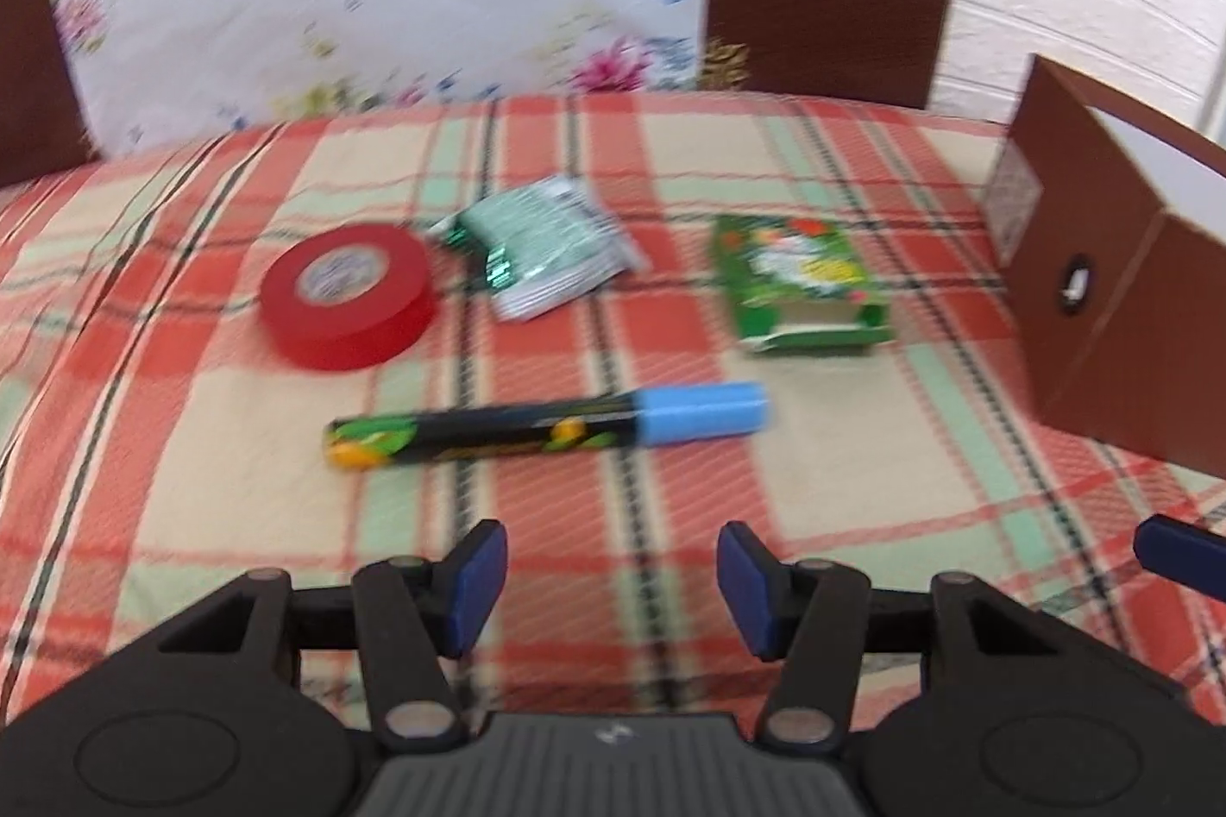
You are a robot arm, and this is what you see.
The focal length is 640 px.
Would a block dropped immediately to the image-right of the red tape roll crowd the space between the red tape roll and the blue cap at (673, 415)? -> yes
Along the image's horizontal, which way should someone push the silver-green foil packet at (549, 243) to move it toward the red tape roll, right or left? -> left
